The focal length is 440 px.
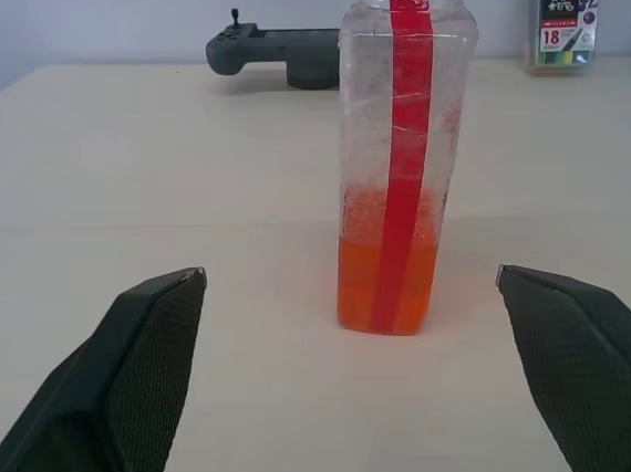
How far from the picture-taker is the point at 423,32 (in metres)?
0.133

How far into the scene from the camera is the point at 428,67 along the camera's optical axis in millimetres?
136

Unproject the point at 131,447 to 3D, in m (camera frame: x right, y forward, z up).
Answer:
(-0.027, 0.063, -0.031)

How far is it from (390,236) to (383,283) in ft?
0.075

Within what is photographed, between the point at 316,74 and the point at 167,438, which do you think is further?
the point at 316,74

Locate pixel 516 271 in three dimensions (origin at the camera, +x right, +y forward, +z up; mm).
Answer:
(44, 95, -8)

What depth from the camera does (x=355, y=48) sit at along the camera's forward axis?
0.136 meters

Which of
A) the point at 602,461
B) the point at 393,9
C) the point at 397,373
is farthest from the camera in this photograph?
the point at 397,373

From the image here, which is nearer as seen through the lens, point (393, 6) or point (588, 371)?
point (588, 371)

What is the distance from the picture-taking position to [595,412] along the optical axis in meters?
0.067

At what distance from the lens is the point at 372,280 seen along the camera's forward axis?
0.179m

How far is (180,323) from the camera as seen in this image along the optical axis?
8.6 cm

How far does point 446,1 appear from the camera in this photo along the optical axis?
13.7cm

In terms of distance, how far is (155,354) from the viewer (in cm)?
7.2

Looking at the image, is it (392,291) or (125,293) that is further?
(392,291)

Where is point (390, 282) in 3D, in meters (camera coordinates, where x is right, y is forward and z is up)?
(0.030, 0.178, -0.019)

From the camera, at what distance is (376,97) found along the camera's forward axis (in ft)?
0.470

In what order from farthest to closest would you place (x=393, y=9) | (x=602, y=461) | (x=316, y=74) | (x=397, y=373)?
(x=316, y=74)
(x=397, y=373)
(x=393, y=9)
(x=602, y=461)

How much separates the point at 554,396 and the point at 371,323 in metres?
0.115

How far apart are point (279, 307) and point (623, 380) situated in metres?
0.159

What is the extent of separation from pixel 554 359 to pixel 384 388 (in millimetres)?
102

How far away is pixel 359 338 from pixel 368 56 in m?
0.117

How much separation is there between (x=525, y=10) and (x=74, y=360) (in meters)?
0.610
